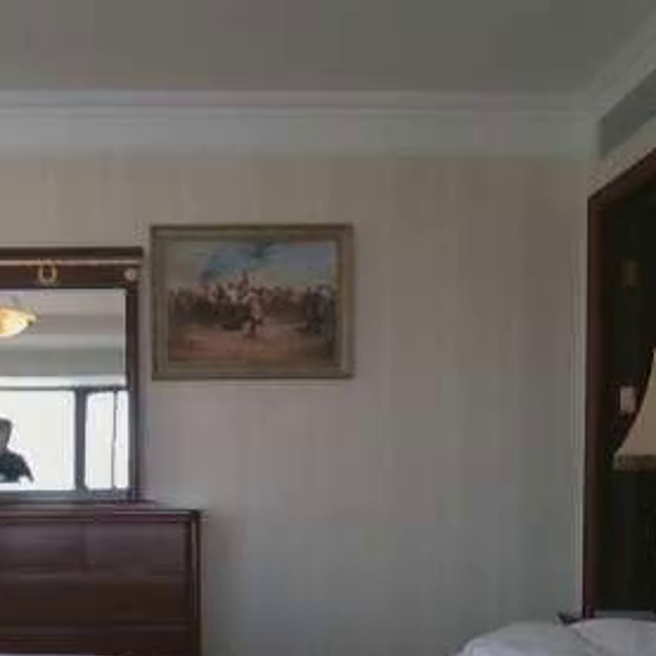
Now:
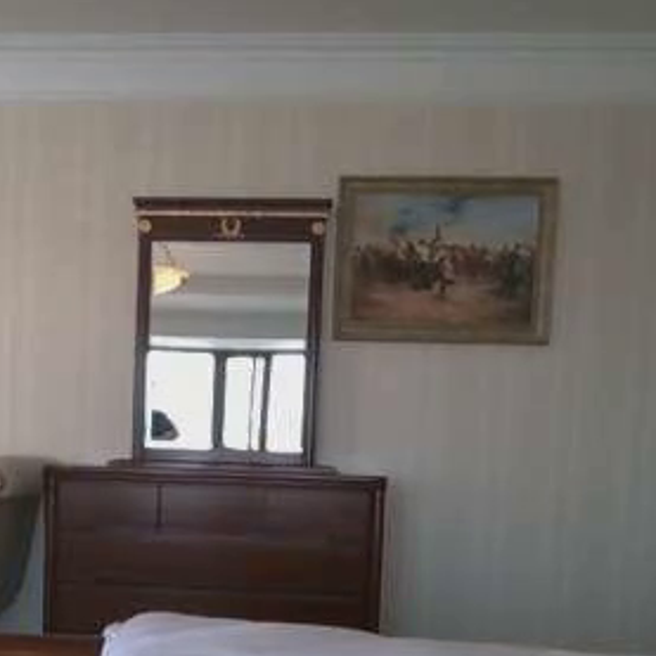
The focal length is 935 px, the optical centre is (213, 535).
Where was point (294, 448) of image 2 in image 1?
[120, 484]
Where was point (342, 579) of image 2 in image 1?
[166, 608]
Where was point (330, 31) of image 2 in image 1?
[133, 90]
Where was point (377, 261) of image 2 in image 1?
[190, 304]
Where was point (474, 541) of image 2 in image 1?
[296, 565]
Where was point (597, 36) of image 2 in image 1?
[379, 95]
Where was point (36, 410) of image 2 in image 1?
out of view
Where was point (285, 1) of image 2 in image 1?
[84, 63]
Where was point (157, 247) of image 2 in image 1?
out of view
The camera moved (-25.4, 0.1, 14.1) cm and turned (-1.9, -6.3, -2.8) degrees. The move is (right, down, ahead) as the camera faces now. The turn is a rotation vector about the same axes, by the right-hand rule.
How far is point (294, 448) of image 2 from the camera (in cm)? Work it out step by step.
Same point in image 1: (120, 484)
Lens distortion: small
Without the rotation = (120, 484) rotated by (1.9, 6.3, 2.8) degrees = (226, 451)
Disparity in x = 226 - 294 = -68 px
Pixels from centre = 226 - 213 = 13 px
Depth = (focal length * move right - pixels from centre * move ahead) / disparity = (935 * (-25.4) - 13 * 14.1) / (-68) = (-23749 - 183.3) / (-68) = -23932.3 / (-68) = 351.9 cm
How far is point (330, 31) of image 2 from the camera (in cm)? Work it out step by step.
Same point in image 1: (133, 90)
Lens distortion: small
Without the rotation = (133, 90) rotated by (1.9, 6.3, 2.8) degrees = (258, 51)
Disparity in x = 258 - 330 = -72 px
Pixels from centre = 258 - 213 = 45 px
Depth = (focal length * move right - pixels from centre * move ahead) / disparity = (935 * (-25.4) - 45 * 14.1) / (-72) = (-23749 - 634.5) / (-72) = -24383.5 / (-72) = 338.7 cm
